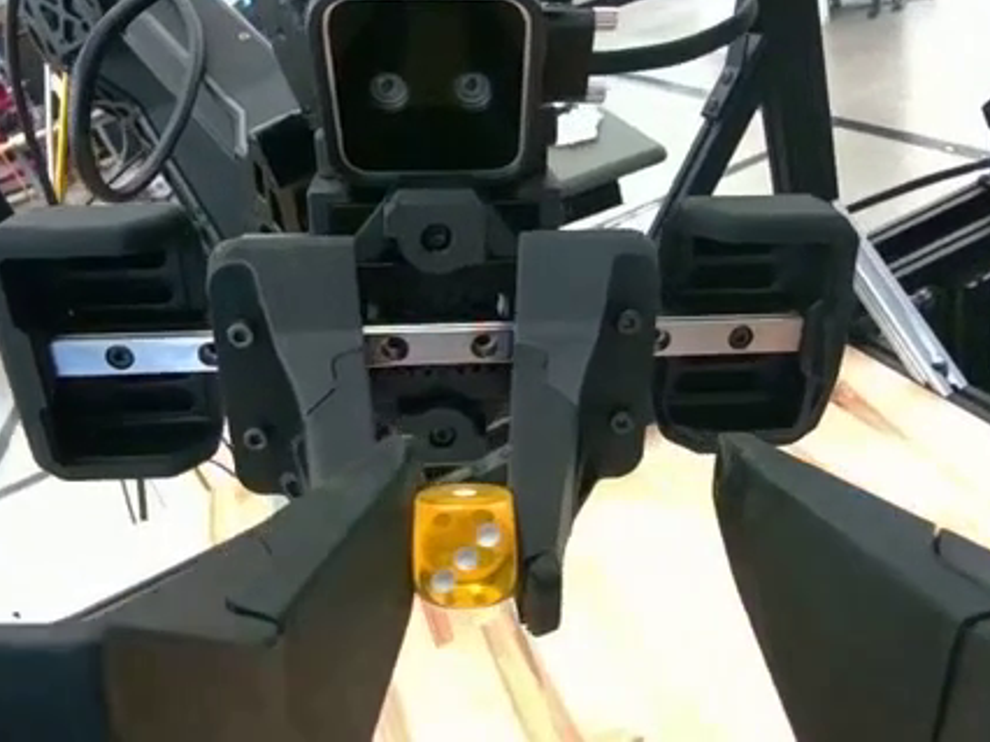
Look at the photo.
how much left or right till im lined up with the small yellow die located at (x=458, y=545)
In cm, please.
Left 1.6 cm.
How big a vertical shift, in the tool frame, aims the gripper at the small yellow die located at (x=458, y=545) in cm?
Down 0.8 cm.
